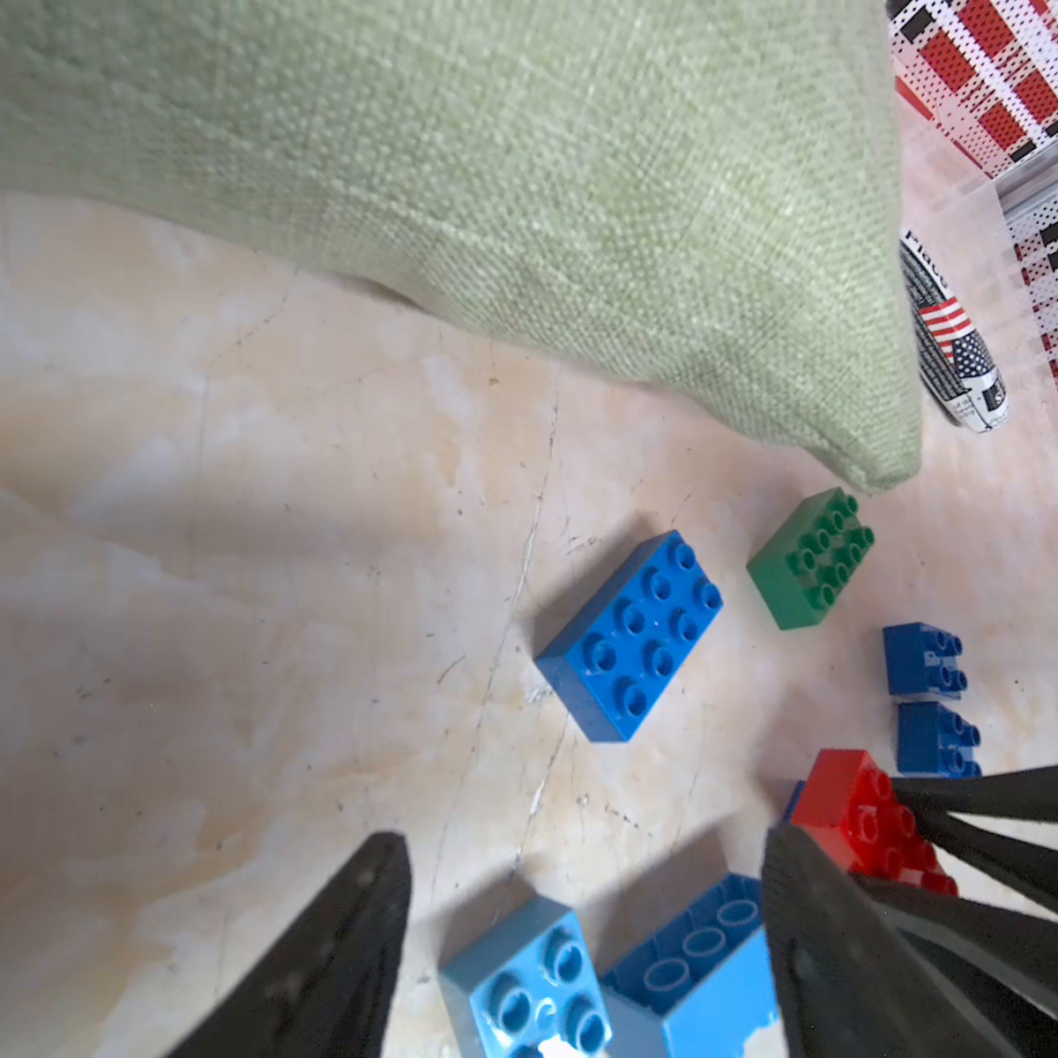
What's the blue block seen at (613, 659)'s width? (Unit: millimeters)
Close to 35 mm.
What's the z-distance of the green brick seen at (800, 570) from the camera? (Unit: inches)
It's about 9.5 in away.
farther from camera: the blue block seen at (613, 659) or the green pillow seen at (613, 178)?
The blue block lies farther out.
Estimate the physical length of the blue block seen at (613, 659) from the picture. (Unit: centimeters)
close to 6.6 cm
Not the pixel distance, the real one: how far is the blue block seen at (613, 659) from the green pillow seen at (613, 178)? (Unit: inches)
It comes to 4.7 in.
